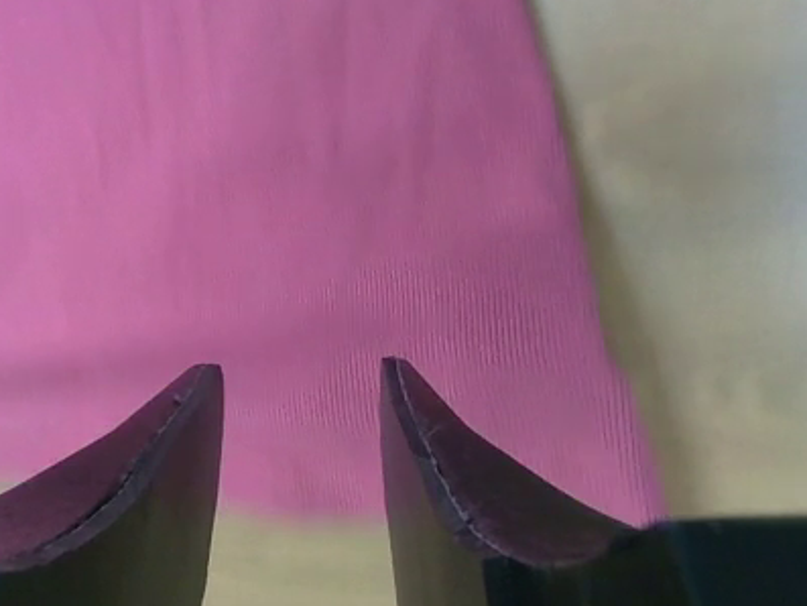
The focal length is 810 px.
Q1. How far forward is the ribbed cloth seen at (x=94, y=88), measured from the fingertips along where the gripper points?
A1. roughly 0.124 m

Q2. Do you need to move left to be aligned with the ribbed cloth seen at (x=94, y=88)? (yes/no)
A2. yes

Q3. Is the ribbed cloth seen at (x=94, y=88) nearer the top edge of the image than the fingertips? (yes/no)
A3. yes

